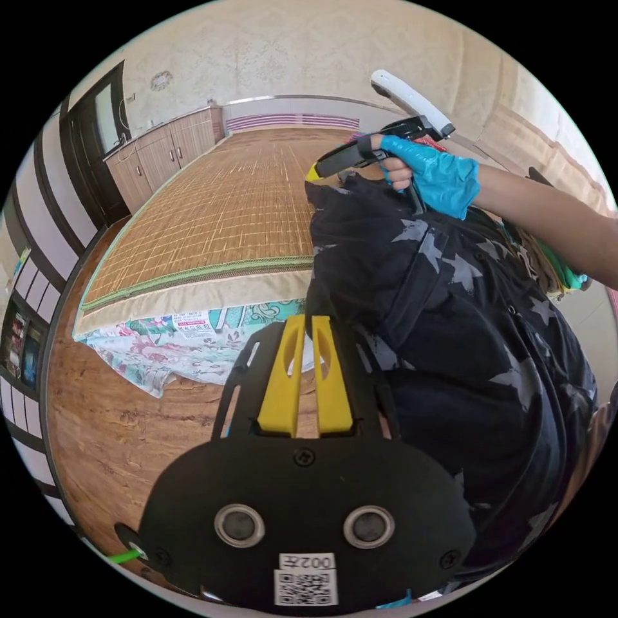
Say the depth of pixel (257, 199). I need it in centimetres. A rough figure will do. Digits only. 39
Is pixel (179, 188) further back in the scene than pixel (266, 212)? yes
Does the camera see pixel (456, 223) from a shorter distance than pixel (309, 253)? no
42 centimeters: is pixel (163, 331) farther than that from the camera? no
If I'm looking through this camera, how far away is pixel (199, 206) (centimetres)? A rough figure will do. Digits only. 39
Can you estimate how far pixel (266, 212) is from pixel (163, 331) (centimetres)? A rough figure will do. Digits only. 32
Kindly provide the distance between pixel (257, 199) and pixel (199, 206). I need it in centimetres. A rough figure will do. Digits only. 17
